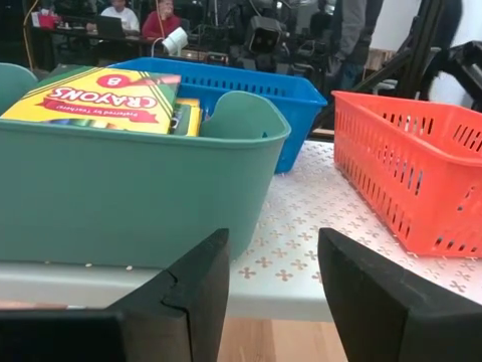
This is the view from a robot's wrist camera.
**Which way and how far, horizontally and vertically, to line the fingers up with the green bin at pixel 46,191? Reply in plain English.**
The lateral and vertical move bringing the gripper in line with the green bin at pixel 46,191 is 89 mm to the left and 10 mm up.

